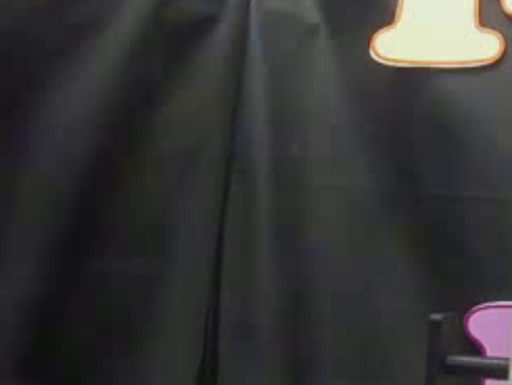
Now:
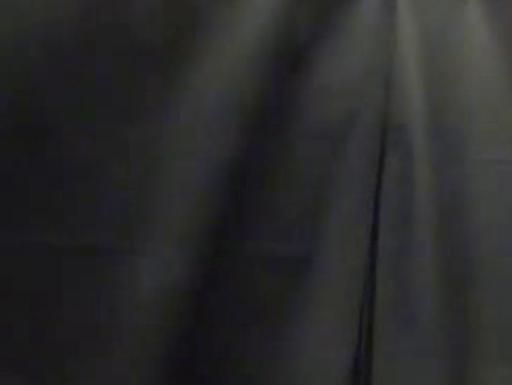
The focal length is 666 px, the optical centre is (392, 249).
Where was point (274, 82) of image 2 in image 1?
[122, 116]
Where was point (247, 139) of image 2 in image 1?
[94, 168]
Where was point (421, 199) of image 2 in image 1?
[262, 223]
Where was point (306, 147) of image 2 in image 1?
[152, 175]
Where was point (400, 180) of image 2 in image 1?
[244, 205]
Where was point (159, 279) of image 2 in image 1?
[12, 296]
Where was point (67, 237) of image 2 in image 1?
out of view
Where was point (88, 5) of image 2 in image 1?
out of view
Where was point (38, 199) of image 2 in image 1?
out of view
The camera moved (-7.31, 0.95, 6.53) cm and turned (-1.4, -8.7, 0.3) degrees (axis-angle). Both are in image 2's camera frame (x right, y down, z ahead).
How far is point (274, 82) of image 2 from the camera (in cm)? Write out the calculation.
Same point in image 1: (122, 116)
Lens distortion: too large to triangulate
Depth ≈ 64.7 cm
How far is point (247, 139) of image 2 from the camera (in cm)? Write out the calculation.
Same point in image 1: (94, 168)
Lens distortion: too large to triangulate
Depth ≈ 62.4 cm
